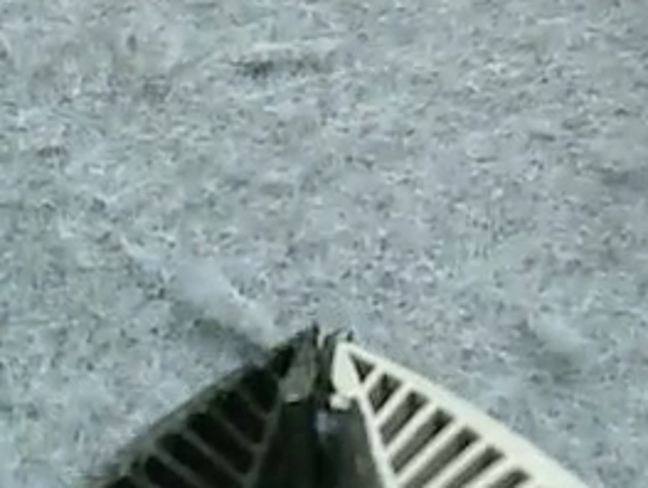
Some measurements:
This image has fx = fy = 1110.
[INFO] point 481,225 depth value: 17.7 centimetres.
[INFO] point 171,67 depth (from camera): 19.7 centimetres.
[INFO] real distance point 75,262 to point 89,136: 2.3 centimetres.
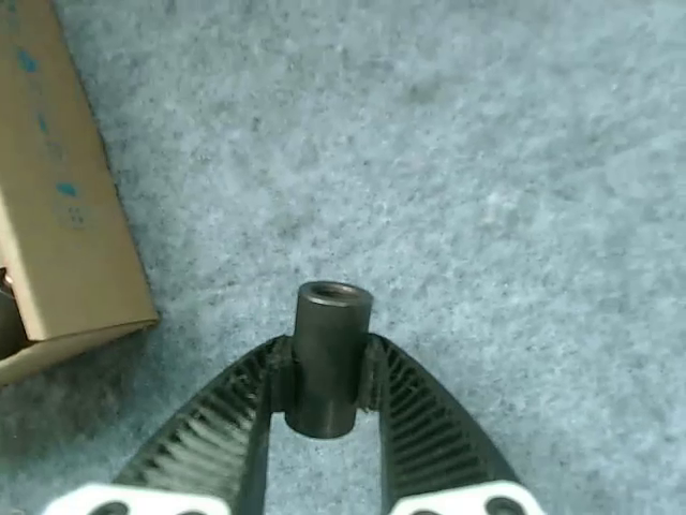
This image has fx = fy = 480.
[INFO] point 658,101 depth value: 13.9 centimetres.
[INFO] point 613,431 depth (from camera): 14.0 centimetres.
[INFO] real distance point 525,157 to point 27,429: 20.4 centimetres.
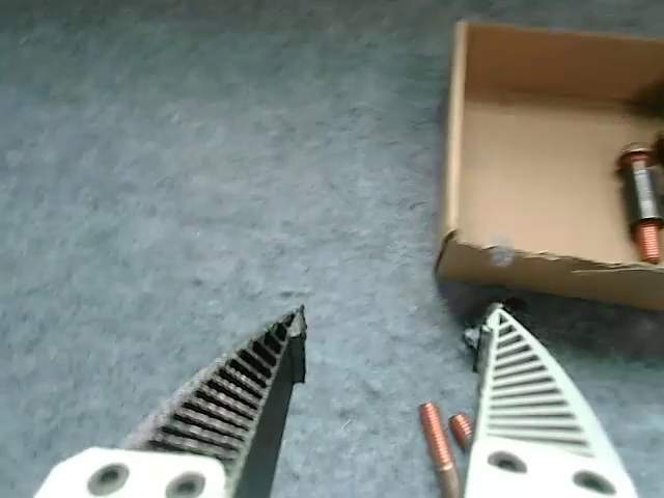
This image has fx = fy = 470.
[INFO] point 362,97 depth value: 32.9 centimetres.
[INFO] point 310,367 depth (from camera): 24.3 centimetres.
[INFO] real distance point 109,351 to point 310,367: 11.0 centimetres.
